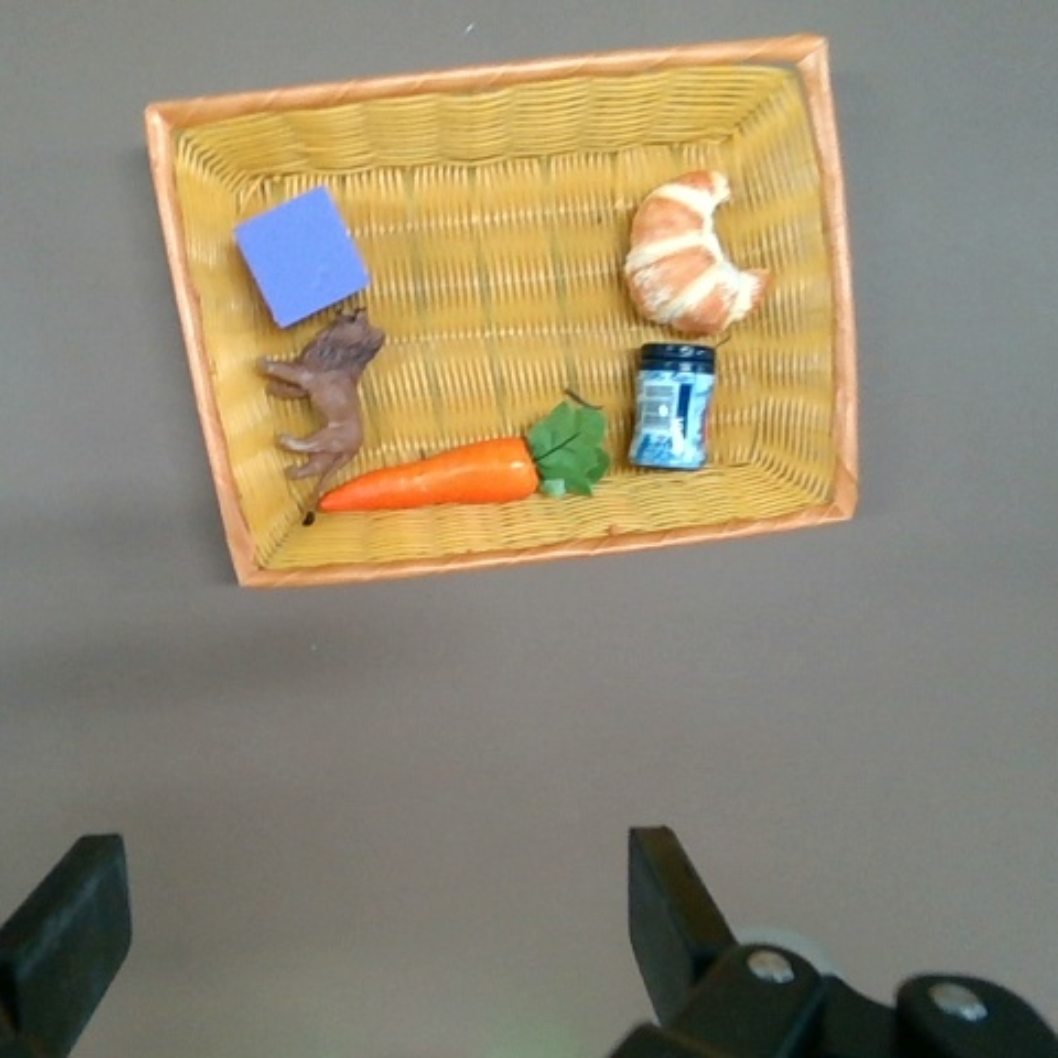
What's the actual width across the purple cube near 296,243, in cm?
6.0 centimetres

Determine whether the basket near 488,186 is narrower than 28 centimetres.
No

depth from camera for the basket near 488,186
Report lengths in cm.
54.3 centimetres

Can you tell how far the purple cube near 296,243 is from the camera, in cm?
48.4 centimetres

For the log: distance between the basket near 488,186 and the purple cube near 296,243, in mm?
139 millimetres

